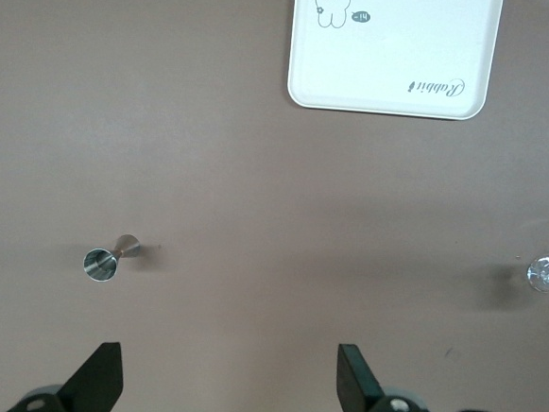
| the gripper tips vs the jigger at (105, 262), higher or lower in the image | Lower. |
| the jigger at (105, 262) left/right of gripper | Left. |
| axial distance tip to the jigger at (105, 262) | 35.8 centimeters. |
